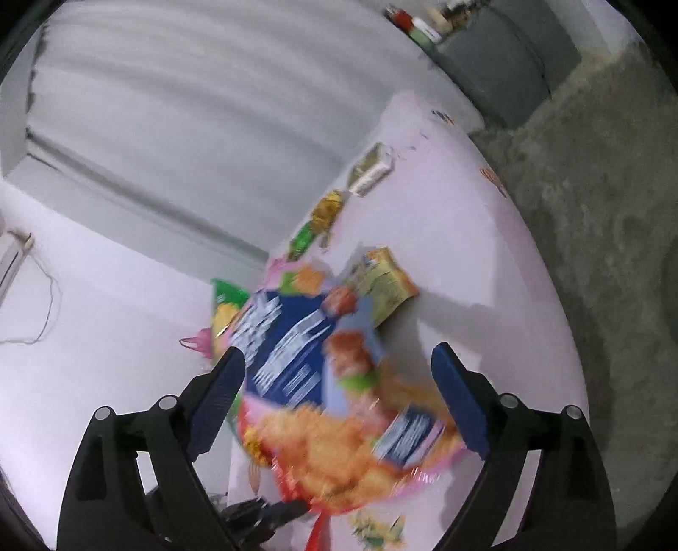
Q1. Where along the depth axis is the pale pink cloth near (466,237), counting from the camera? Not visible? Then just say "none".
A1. 18.6 cm.

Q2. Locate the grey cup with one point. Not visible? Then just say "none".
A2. none

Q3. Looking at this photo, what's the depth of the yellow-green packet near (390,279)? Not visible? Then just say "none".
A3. 22.4 cm.

